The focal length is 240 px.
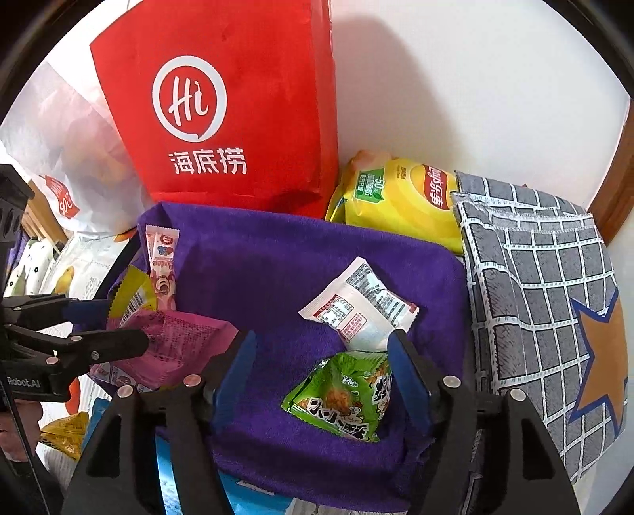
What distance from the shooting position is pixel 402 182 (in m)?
0.227

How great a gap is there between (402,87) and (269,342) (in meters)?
0.292

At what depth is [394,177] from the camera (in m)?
0.229

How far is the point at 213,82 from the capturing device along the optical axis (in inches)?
4.99

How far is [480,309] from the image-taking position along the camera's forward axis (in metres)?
0.176

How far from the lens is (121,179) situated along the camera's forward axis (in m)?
0.221

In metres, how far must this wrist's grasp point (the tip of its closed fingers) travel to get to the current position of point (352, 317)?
0.049

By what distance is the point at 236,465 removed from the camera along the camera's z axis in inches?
4.94

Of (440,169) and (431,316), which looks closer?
(431,316)

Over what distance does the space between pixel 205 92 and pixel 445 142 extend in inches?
10.51

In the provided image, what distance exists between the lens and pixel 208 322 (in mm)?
168

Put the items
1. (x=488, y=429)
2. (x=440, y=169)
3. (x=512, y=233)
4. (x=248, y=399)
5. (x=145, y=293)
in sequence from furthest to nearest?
(x=440, y=169)
(x=512, y=233)
(x=248, y=399)
(x=145, y=293)
(x=488, y=429)

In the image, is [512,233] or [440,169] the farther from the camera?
[440,169]

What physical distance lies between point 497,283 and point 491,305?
1.9cm

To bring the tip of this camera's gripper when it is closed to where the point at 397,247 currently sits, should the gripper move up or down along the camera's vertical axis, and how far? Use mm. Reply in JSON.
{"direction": "up", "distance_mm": 55}

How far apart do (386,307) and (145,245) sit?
10.24 inches

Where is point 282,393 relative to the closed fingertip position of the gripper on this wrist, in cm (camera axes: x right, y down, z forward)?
(-3.0, 5.4, 3.1)

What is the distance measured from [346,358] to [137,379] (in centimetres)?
14.4

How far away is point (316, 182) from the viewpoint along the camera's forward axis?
0.196 metres

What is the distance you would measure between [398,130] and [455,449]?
0.988 ft

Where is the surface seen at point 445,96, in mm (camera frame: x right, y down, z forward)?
(140, -196, 198)

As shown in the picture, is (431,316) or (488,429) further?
(431,316)

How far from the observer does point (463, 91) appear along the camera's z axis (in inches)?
7.33

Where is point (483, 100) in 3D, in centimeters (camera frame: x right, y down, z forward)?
(18.7, -19.8, 18.5)

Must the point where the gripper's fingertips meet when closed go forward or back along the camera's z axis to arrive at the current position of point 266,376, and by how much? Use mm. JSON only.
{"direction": "forward", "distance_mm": 39}

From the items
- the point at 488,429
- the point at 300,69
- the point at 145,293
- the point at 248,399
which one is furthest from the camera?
the point at 248,399

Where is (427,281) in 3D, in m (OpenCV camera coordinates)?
(0.085, 0.010, 0.185)
